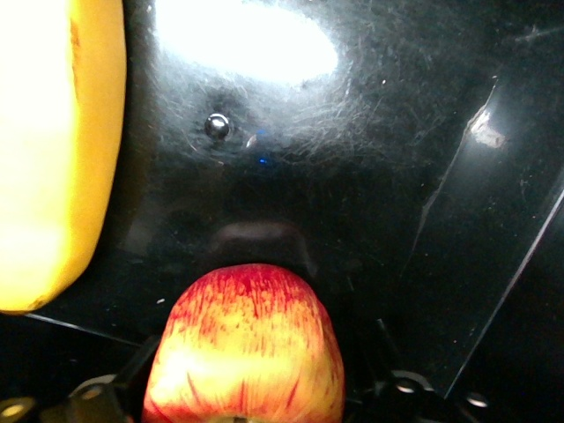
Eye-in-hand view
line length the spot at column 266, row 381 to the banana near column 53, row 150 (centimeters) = 9.4
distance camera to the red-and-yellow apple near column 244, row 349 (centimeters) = 10.0
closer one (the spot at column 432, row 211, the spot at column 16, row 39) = spot at column 16, row 39
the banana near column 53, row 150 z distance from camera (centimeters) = 10.3
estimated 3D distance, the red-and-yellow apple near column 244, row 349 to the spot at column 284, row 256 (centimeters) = 5.8
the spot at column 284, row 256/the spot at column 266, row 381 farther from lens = spot at column 284, row 256
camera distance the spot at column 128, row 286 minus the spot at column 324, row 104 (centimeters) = 2.0
